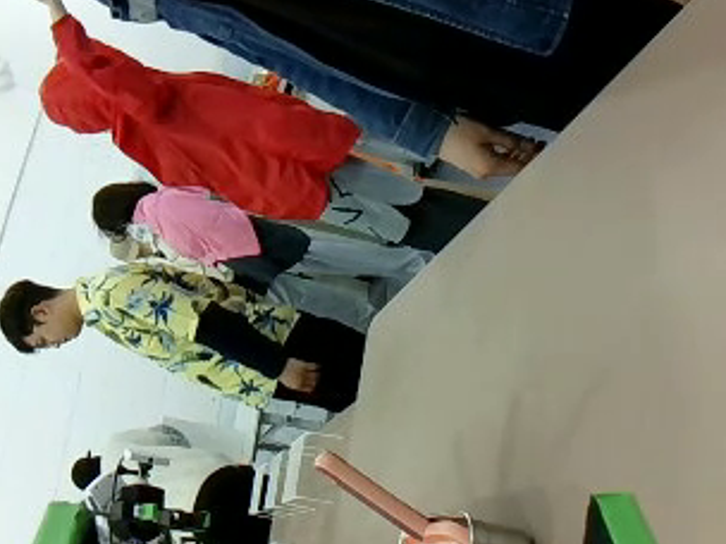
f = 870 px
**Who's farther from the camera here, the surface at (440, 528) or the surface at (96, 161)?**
the surface at (96, 161)

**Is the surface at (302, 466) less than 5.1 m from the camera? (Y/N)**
Y

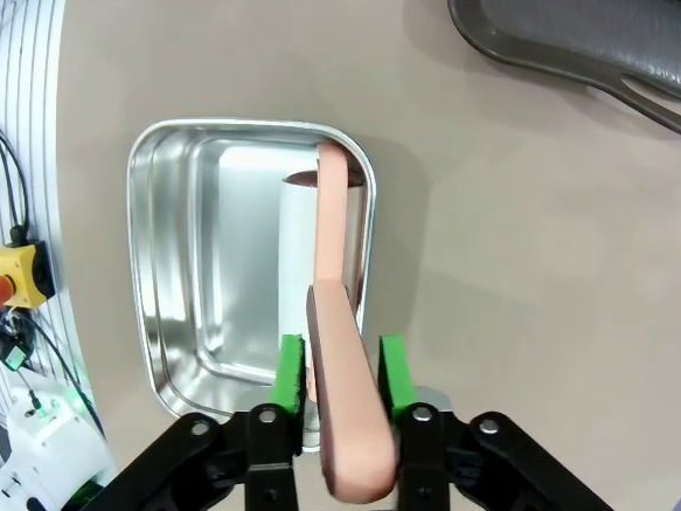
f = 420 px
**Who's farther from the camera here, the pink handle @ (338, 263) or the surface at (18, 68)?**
the surface at (18, 68)

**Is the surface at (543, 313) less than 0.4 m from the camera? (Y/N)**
Y

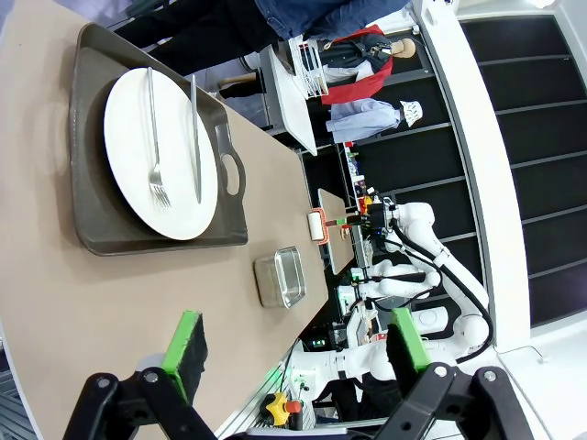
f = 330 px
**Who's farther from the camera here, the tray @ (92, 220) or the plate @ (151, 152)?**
the plate

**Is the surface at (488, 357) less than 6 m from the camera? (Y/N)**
Y

